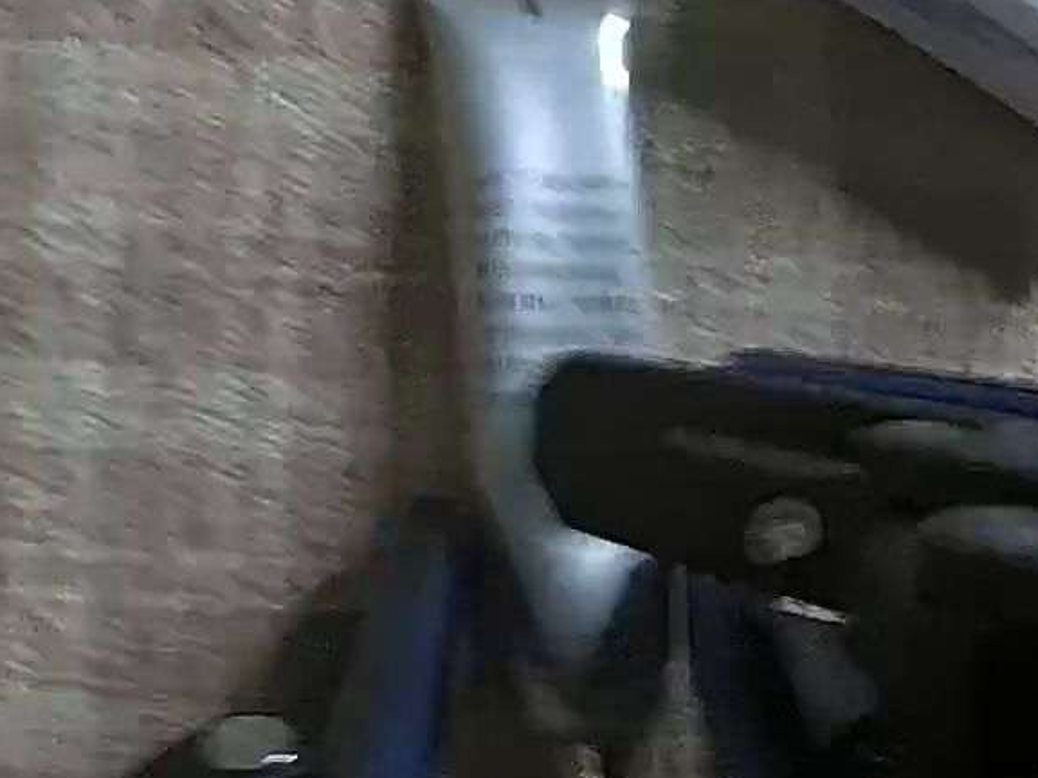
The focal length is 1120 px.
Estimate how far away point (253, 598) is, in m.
0.12
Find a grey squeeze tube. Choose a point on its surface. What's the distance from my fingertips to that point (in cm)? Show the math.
Where the fingertips would meet: at (566, 516), depth ≈ 13.1 cm
Grey squeeze tube: at (525, 29), depth ≈ 14.4 cm
Ahead = object depth - fingertip depth = 14.4 - 13.1 = 1.3 cm
Right of the fingertips ≈ -0.5 cm
Down from the fingertips ≈ -6.0 cm
Distance = √(ahead² + right² + down²) = √(1.3² + (-0.5)² + (-6.0)²) = 6.2 cm
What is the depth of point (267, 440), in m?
0.13
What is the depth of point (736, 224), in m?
0.15
